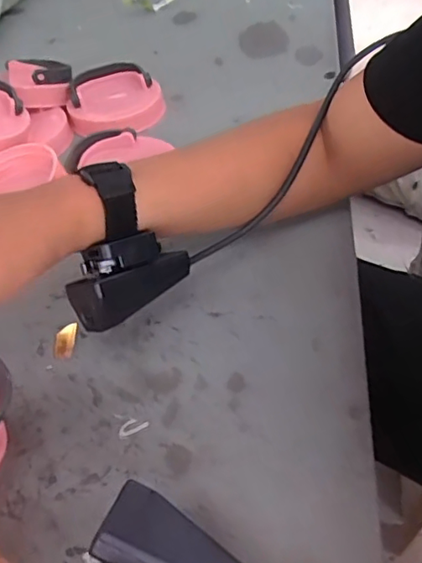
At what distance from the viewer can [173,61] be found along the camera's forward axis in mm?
617

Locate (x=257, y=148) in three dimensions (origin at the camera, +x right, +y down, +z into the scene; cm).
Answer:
(3.2, -9.0, 36.1)

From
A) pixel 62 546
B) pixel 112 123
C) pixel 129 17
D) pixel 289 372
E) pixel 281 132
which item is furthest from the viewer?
pixel 129 17

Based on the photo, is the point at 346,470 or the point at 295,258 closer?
the point at 346,470

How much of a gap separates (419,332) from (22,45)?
587mm

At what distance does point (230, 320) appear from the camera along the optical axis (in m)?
0.36

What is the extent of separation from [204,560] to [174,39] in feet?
2.00

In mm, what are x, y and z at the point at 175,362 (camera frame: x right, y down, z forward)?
(-21, 49, 348)

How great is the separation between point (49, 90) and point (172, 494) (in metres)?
0.41

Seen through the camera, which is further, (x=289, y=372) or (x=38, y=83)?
(x=38, y=83)

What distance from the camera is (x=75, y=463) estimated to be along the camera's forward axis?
312 mm

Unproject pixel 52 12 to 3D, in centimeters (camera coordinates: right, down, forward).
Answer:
(-23.3, -39.5, 78.7)

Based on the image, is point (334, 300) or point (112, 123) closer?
point (334, 300)

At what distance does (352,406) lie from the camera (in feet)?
1.02

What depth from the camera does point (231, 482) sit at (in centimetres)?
29.4

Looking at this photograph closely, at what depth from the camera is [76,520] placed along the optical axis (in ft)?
0.96

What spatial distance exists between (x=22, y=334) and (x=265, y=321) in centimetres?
16.0

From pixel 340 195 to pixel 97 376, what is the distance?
0.21 metres

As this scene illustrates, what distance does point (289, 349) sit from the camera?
34.3 centimetres

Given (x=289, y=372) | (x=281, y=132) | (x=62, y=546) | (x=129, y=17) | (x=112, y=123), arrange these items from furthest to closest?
(x=129, y=17) → (x=112, y=123) → (x=281, y=132) → (x=289, y=372) → (x=62, y=546)

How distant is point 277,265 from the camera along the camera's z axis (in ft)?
1.30

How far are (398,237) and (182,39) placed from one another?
0.76 m

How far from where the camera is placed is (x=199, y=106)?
0.57 meters
